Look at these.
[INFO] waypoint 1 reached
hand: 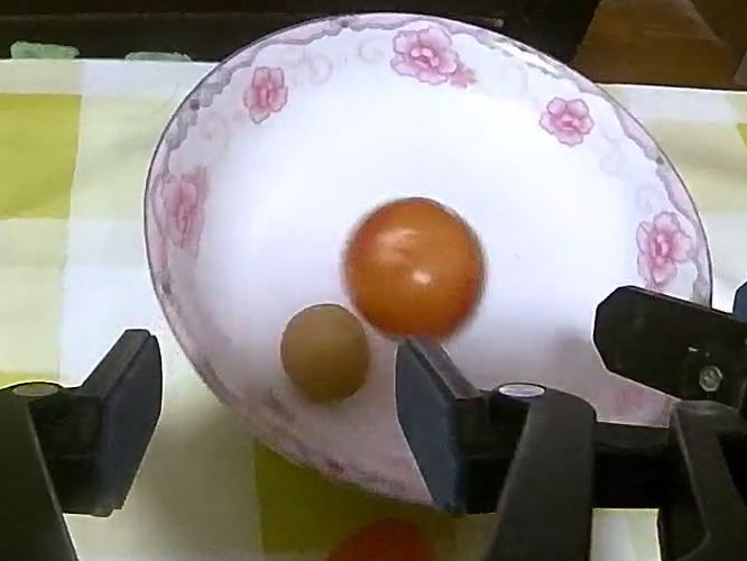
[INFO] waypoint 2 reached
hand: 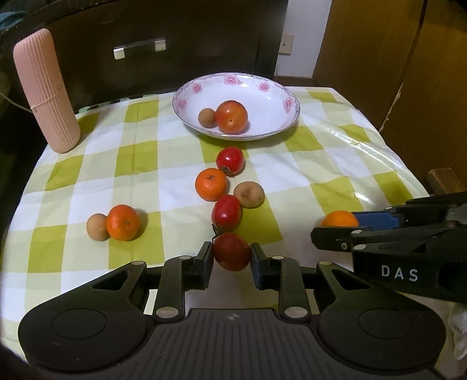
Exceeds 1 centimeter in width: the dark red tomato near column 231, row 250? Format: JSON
{"estimate": true}
